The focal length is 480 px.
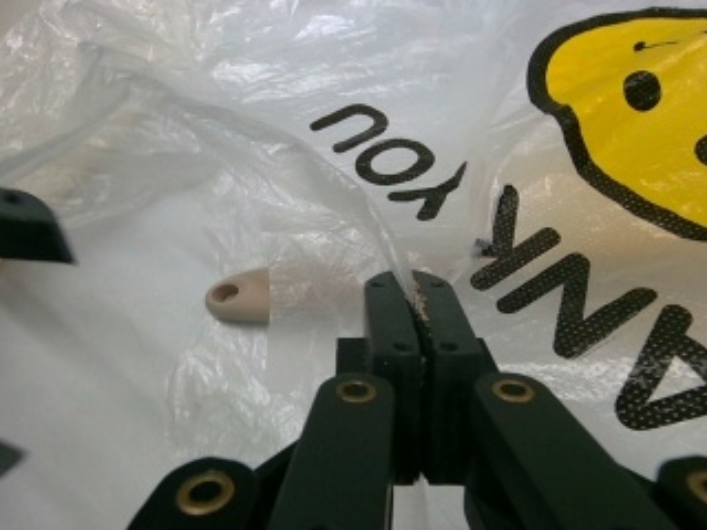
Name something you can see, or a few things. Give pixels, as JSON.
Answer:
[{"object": "bag film", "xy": [224, 113]}]

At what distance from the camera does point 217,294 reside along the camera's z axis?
0.666 ft

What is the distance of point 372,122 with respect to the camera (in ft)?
0.781

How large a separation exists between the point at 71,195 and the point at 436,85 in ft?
0.650

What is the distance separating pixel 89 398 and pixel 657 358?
0.222m

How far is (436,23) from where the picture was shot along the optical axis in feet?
0.853

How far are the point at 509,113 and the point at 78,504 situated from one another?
24.4 centimetres

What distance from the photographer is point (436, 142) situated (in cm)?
22.4

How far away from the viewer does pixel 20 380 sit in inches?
8.53

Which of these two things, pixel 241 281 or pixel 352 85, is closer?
pixel 241 281

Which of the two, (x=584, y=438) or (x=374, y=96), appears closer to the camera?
(x=584, y=438)

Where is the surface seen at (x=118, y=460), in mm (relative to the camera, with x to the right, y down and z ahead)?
(-94, 78, 191)

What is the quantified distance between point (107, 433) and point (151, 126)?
15.9cm

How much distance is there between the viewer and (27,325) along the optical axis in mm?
229

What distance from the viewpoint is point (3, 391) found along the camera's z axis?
0.216 meters

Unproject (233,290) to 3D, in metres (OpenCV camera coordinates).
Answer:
(-0.051, 0.011, 0.203)

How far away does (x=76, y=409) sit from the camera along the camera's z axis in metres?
0.205

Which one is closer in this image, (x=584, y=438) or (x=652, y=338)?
(x=584, y=438)
